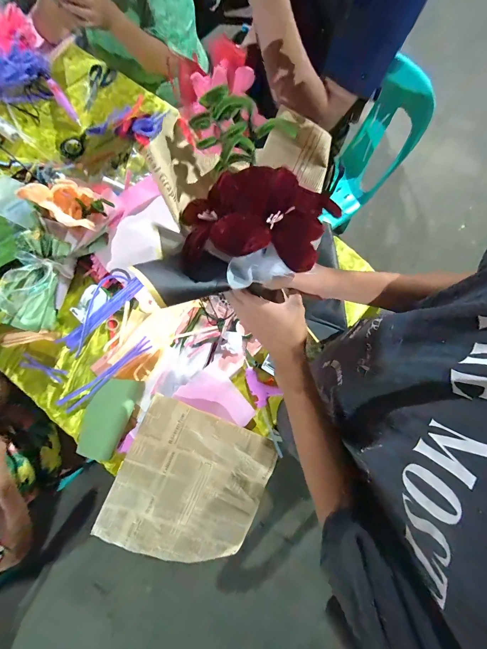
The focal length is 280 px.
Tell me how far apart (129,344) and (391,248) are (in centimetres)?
167.5

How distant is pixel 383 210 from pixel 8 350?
197.8 cm

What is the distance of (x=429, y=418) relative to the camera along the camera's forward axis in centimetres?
24.3

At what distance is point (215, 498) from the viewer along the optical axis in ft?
2.29

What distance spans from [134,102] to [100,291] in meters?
0.67

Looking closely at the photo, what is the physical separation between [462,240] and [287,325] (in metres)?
1.90

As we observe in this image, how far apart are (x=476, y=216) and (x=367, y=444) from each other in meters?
2.13

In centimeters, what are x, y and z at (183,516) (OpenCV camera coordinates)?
(-14.5, 46.3, 68.7)

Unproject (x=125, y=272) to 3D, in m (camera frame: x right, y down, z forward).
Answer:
(-0.332, -0.145, 0.800)

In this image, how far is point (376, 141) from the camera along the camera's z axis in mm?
1213

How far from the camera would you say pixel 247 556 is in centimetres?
134.7

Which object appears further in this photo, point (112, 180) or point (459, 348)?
point (112, 180)

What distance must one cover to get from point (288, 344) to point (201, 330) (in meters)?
0.41

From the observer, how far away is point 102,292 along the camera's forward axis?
2.563 ft

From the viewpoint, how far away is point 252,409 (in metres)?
0.72

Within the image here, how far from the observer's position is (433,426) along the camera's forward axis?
234 millimetres

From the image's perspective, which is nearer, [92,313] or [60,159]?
[92,313]

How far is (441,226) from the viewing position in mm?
1786

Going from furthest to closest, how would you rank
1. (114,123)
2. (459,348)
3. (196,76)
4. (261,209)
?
(114,123) > (196,76) > (261,209) > (459,348)

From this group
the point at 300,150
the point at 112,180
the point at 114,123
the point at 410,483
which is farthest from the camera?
the point at 114,123

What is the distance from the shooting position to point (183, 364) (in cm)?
74.9

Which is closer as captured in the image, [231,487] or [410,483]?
[410,483]

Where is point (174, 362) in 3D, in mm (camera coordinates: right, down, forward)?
(-182, 100, 746)
